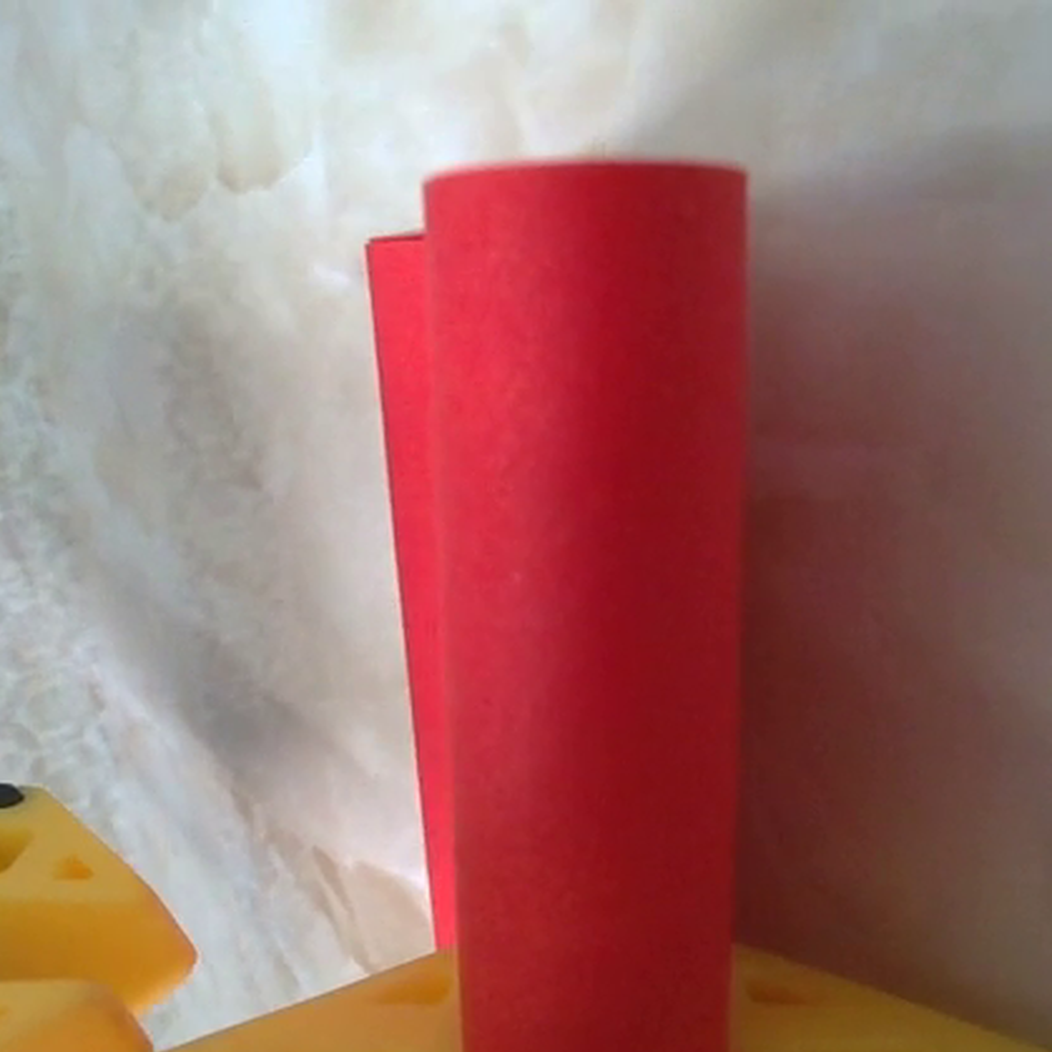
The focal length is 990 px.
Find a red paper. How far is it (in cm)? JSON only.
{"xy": [586, 282], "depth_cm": 4.5}
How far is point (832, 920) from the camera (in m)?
0.087
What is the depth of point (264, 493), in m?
0.151
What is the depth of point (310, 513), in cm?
14.2
